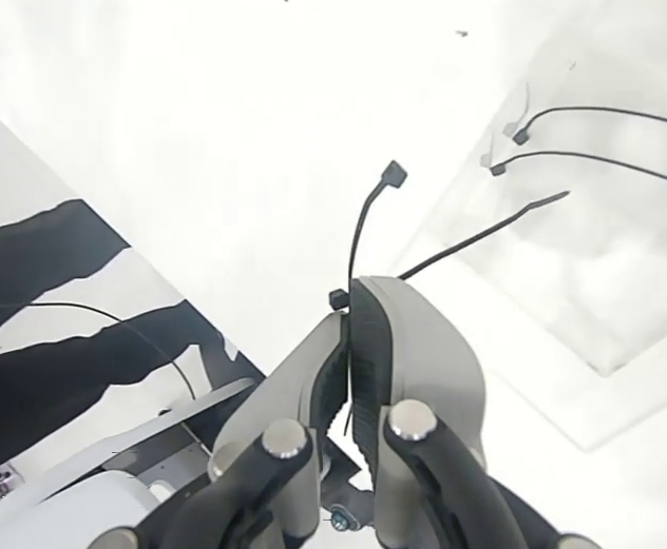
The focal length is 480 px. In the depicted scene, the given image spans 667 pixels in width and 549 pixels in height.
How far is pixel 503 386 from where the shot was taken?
206 mm

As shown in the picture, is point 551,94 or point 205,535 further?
point 551,94

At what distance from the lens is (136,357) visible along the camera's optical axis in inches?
40.17

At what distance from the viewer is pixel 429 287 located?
0.21 m

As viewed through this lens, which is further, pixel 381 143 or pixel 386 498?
pixel 381 143

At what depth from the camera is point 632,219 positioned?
0.15 metres

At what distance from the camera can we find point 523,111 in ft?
0.53

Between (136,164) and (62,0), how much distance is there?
0.308ft

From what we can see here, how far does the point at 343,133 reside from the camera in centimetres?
20.8

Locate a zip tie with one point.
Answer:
[359,229]

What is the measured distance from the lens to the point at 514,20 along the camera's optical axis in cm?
15.5

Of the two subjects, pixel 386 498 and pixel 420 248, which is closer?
pixel 386 498

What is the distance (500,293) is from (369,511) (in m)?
0.76

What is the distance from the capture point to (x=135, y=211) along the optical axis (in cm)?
32.4

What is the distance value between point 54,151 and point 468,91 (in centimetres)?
31.0

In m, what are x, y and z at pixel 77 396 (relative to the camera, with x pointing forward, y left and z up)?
(0.911, 0.496, -0.243)

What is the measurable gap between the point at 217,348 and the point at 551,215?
855 millimetres

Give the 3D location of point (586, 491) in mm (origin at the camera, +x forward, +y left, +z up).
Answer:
(200, -114, -98)
